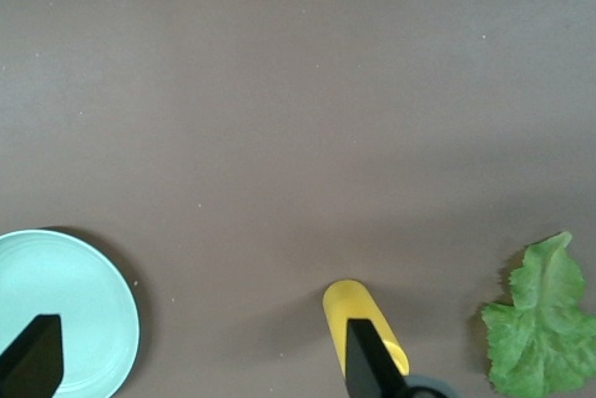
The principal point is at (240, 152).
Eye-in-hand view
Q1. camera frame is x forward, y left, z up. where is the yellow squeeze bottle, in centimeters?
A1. (43.8, -9.6, -13.4)

